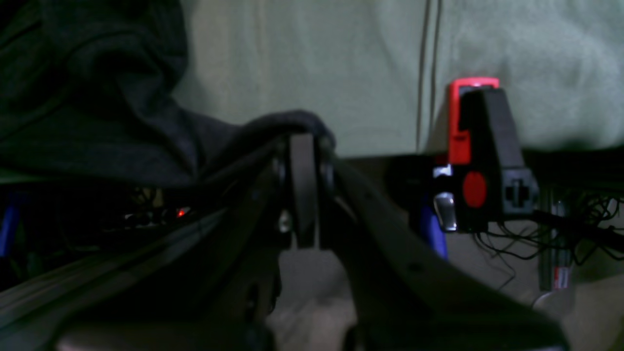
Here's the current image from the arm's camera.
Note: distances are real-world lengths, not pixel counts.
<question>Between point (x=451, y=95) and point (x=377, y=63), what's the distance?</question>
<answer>Just about 5.4 centimeters.</answer>
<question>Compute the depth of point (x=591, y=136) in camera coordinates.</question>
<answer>Roughly 17.9 centimeters.</answer>
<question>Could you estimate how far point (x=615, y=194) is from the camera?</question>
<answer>The camera is 65.3 centimeters from point (x=615, y=194).</answer>
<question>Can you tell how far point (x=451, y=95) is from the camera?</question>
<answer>Looks like 17.7 centimeters.</answer>
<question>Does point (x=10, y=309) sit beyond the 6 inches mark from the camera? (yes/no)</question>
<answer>Yes.</answer>
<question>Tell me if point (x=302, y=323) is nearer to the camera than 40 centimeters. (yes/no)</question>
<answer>No.</answer>
